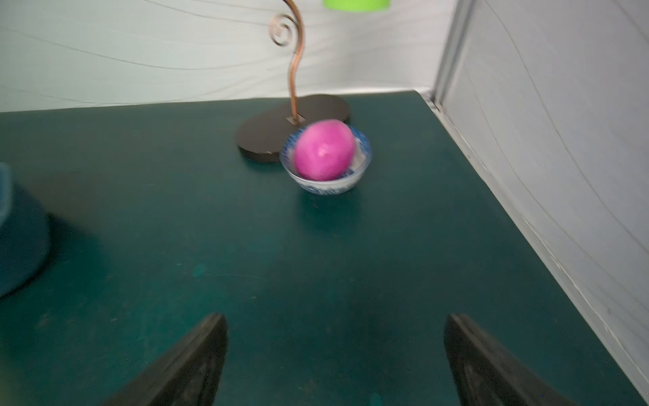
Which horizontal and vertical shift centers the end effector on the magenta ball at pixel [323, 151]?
Move the gripper 1.0 centimetres left and 1.2 centimetres up.
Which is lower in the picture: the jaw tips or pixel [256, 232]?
The jaw tips are lower in the picture.
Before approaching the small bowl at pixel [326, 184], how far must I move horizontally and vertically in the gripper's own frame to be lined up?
The in-plane displacement from the gripper axis to the small bowl at pixel [326, 184] amounts to 0.5 centimetres left and 2.3 centimetres down.
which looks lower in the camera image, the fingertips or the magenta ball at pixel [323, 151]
The fingertips are lower in the camera image.
